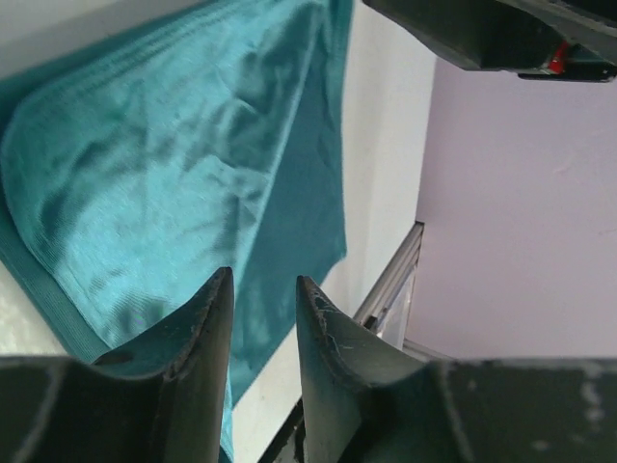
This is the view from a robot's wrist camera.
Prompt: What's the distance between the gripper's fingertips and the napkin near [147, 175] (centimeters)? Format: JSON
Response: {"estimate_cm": 6.6}

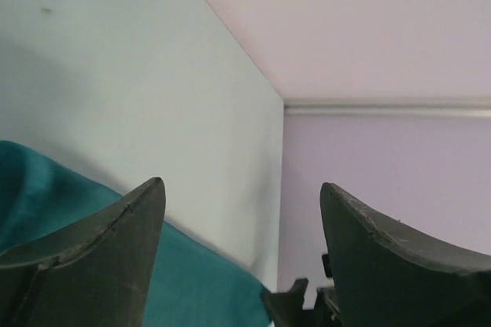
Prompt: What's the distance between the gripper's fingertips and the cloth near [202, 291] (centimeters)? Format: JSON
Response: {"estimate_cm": 19.1}

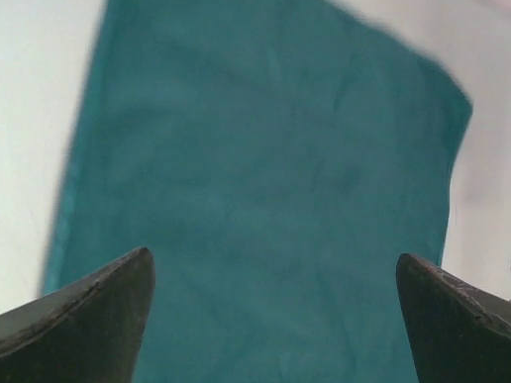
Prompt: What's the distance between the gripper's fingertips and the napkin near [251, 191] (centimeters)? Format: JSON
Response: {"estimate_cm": 23.2}

